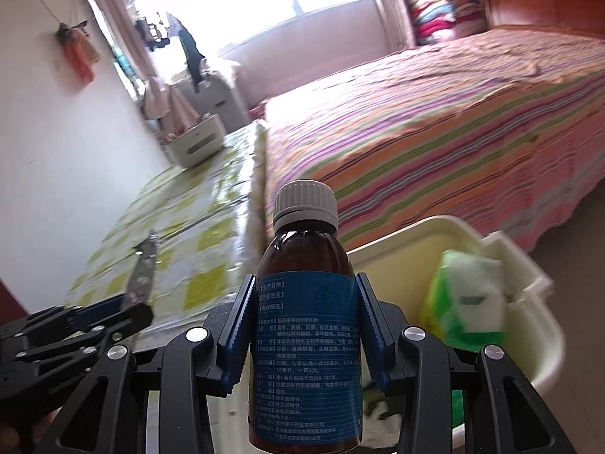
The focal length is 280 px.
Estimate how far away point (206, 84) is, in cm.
188.3
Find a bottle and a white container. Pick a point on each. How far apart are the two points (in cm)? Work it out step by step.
Bottle: at (306, 385), depth ~ 7.4 cm
White container: at (400, 265), depth ~ 21.1 cm
Gap in the image plane ~ 7.8 cm
Depth gap = 21.1 - 7.4 = 13.7 cm
Total distance = sqrt(gap in the image plane**2 + depth gap**2) = sqrt(7.8**2 + 13.7**2) = 15.8 cm
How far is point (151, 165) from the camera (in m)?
1.498
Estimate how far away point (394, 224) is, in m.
0.395
